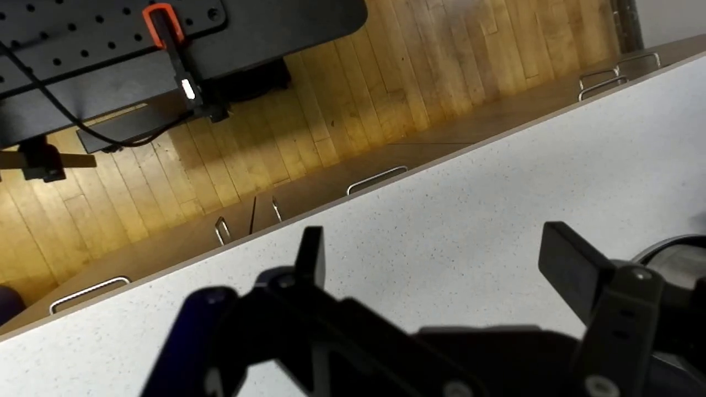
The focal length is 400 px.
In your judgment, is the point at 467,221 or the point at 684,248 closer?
the point at 467,221

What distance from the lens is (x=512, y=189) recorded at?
544mm

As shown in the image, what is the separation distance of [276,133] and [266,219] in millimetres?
680

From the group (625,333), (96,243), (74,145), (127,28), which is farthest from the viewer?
(96,243)

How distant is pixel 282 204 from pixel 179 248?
19.0cm

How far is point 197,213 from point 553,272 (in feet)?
4.127

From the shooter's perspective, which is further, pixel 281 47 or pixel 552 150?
pixel 552 150

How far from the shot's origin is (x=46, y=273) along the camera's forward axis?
1.192 m

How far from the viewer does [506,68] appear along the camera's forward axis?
1445 millimetres

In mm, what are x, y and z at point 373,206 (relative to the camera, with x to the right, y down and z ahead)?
(21, 16, 502)

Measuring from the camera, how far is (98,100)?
0.401m

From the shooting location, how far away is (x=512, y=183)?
1.784 feet

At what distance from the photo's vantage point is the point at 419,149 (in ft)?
2.598

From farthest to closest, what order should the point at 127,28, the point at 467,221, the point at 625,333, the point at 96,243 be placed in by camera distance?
the point at 96,243, the point at 467,221, the point at 127,28, the point at 625,333

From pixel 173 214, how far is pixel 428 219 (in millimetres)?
988

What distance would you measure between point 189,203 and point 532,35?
1.318 meters

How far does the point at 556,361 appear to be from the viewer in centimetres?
8.5

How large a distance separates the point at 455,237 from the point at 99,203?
112.5 cm

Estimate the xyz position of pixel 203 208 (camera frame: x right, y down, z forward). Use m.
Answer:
(-0.485, 0.047, 1.272)

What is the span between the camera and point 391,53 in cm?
135.0

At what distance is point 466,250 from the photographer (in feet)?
1.767

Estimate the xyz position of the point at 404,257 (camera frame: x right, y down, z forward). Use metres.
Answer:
(0.061, 0.082, 0.519)

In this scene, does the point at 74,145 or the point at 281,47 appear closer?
the point at 281,47
